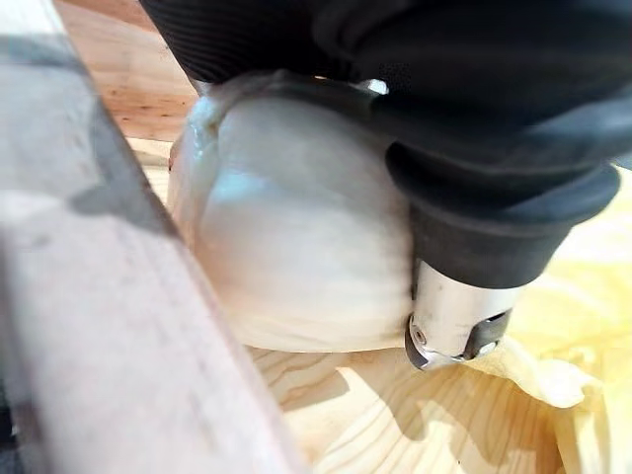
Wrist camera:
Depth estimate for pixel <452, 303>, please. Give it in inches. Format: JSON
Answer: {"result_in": 2.9}
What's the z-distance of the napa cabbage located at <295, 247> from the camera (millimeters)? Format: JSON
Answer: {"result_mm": 76}
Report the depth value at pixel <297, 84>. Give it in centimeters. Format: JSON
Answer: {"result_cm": 8.2}
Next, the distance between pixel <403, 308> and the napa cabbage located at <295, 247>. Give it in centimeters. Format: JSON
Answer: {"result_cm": 3.4}
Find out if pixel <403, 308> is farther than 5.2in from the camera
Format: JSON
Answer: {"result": false}
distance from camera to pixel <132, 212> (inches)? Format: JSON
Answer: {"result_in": 2.5}
